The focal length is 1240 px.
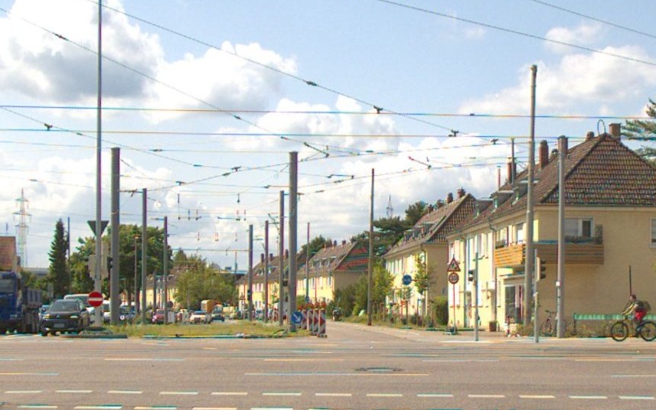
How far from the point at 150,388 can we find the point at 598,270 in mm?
48013

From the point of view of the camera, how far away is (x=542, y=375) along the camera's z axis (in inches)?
774

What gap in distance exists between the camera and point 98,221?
164 feet

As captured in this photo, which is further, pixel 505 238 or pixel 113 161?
pixel 505 238

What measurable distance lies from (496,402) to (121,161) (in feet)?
155

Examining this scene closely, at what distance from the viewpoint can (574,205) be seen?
2462 inches

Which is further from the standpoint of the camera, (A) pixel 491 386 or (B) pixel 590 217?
(B) pixel 590 217

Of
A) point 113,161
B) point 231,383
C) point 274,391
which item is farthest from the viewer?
point 113,161

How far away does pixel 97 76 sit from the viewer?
50.2 meters

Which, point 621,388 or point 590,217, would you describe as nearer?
point 621,388

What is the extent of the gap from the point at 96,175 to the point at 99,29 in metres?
5.55

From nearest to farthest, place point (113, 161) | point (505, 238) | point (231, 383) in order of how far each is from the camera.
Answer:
point (231, 383) → point (113, 161) → point (505, 238)

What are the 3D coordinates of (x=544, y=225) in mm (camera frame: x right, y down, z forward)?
(11070, 976, 62666)

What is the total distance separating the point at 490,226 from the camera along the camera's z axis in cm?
7433

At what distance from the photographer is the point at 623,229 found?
6291 cm

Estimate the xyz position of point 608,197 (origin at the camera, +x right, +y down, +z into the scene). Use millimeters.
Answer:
(14450, -388, 63177)

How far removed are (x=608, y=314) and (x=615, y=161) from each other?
14.9 meters

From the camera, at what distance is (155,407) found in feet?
49.6

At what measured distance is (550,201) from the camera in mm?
62770

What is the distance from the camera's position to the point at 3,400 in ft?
51.9

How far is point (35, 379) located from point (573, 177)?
48321 millimetres

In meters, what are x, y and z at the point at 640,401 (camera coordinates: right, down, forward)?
(4.19, 2.50, 16.25)

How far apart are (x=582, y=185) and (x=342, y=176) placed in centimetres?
2354
